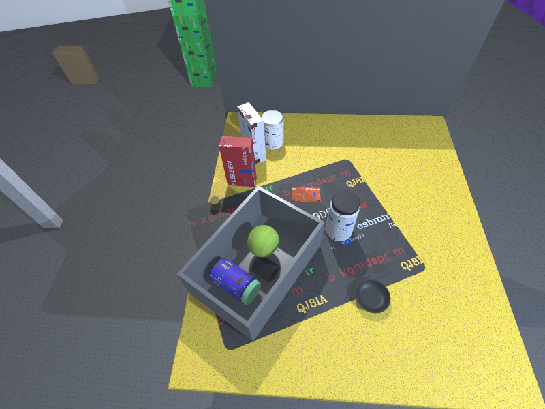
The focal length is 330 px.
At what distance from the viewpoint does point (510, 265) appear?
169.4cm

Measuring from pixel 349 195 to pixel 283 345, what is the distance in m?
0.384

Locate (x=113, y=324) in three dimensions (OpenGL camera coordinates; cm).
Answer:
(-76.5, -57.5, -158.3)

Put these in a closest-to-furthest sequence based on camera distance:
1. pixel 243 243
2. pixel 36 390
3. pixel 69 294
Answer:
pixel 243 243 → pixel 36 390 → pixel 69 294

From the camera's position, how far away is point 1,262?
1792mm

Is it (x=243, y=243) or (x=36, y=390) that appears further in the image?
(x=36, y=390)

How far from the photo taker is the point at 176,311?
1610 mm

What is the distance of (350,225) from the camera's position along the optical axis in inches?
32.66

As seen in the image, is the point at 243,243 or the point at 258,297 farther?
the point at 243,243

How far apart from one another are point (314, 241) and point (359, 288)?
16.1 cm

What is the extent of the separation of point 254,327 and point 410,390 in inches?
13.83

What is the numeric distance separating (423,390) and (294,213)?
470 mm

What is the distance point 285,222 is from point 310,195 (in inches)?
5.51

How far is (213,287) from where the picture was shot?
829 mm

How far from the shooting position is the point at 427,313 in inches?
30.65

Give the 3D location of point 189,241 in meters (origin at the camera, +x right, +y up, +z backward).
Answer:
(-0.460, -0.207, -1.832)

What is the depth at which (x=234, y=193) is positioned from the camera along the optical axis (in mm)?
1003

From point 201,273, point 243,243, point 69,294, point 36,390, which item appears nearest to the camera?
point 201,273

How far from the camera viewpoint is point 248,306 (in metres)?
0.798

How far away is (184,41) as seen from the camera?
7.699ft

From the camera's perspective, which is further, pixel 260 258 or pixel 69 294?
pixel 69 294

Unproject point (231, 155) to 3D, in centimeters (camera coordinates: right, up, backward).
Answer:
(-11.2, 13.6, -90.7)

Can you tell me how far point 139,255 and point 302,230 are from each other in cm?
123.9
